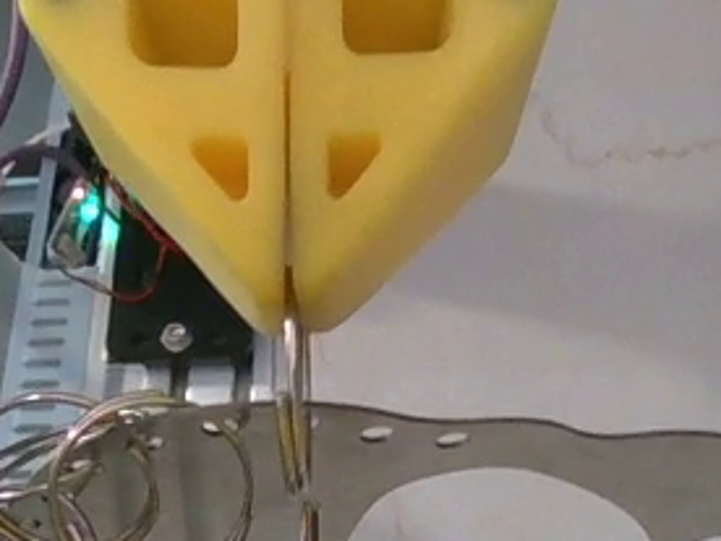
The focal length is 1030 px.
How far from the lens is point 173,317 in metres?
0.48

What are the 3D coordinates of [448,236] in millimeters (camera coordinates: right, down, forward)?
(42, -17, 506)

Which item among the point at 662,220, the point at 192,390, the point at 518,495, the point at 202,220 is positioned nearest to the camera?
the point at 202,220

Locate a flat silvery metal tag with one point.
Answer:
(589, 505)

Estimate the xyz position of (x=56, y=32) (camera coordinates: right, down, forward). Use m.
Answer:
(-0.028, -0.022, 0.093)

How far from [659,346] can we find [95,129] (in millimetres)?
409

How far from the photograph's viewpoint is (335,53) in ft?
0.30

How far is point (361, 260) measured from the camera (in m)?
0.10

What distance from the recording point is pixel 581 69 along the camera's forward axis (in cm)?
55.6

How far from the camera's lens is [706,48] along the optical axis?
56.0 centimetres

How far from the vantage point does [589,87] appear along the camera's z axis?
550mm

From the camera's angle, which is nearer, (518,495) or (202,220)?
(202,220)

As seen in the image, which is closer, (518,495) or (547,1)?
(547,1)

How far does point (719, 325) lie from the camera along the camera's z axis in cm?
47.6

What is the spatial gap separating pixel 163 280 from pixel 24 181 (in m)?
0.11

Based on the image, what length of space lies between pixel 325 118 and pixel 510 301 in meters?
0.40

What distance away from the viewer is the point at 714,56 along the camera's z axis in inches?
21.92

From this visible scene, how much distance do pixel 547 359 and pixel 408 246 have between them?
380 mm
